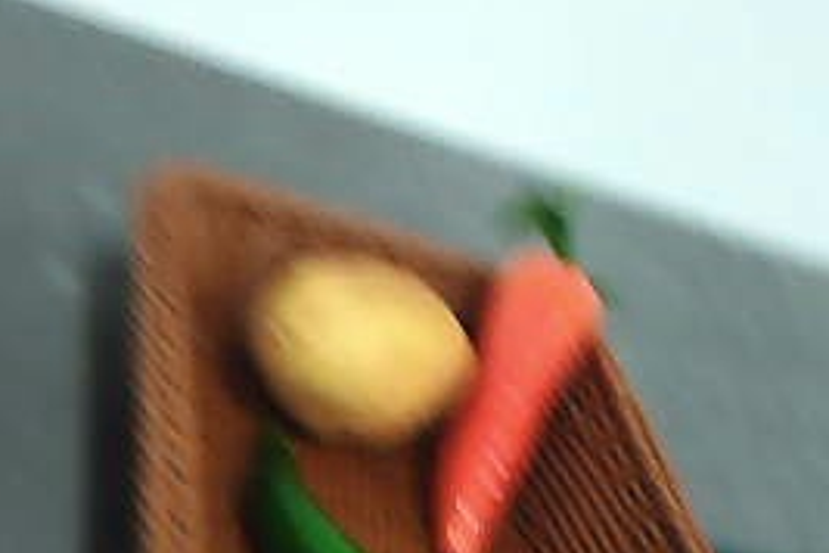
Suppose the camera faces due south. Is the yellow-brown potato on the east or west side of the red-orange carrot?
east
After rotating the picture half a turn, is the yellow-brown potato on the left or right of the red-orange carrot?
right
